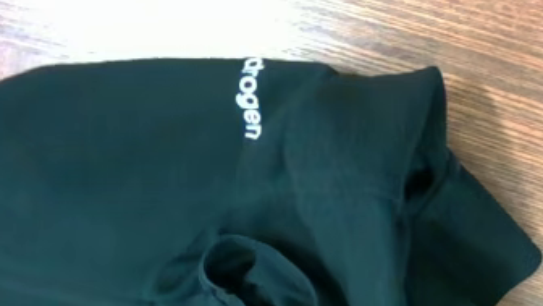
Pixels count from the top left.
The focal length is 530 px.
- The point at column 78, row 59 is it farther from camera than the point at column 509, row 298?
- yes
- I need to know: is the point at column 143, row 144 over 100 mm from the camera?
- yes
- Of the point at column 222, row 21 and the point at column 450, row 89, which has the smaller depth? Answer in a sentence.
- Between the point at column 222, row 21 and the point at column 450, row 89, the one closer to the camera is the point at column 450, row 89.
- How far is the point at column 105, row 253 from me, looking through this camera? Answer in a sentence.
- From where the picture was taken, the point at column 105, row 253 is about 320 mm away.
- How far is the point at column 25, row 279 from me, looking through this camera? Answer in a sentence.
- The scene depth at the point at column 25, row 279 is 352 mm.
